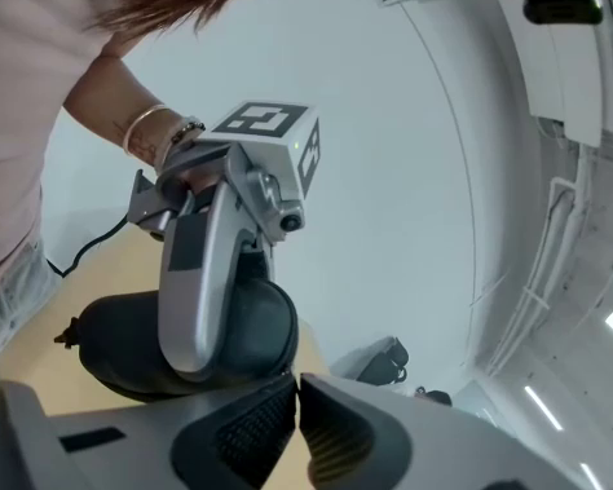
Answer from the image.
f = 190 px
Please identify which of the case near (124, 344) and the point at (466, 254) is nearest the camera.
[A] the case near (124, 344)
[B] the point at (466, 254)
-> A
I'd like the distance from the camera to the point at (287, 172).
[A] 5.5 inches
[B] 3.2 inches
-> A
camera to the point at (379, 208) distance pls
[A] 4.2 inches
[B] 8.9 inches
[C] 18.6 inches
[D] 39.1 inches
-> D
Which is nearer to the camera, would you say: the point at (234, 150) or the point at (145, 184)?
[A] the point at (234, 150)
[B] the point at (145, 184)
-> A
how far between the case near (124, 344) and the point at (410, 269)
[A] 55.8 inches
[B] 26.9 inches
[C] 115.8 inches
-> A
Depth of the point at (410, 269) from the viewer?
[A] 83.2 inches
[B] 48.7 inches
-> B
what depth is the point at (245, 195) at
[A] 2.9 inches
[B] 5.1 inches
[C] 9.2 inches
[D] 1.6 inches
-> B
